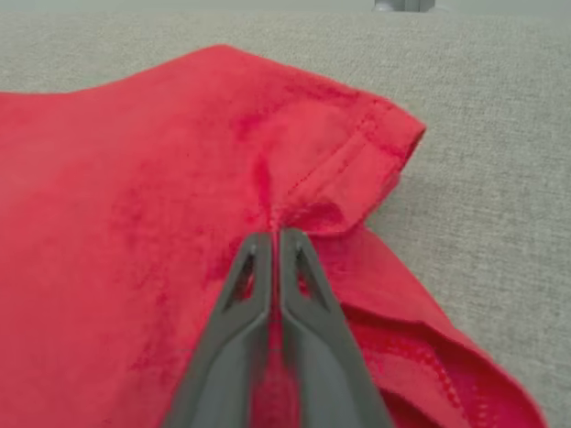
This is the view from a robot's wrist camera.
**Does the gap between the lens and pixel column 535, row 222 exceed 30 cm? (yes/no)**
No.

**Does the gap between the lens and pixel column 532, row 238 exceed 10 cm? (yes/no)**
Yes.

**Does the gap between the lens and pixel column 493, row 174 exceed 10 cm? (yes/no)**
Yes.

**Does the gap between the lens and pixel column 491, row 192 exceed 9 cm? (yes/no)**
Yes.

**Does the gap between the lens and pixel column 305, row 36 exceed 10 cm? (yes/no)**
Yes.

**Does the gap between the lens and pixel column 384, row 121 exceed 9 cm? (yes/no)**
Yes.

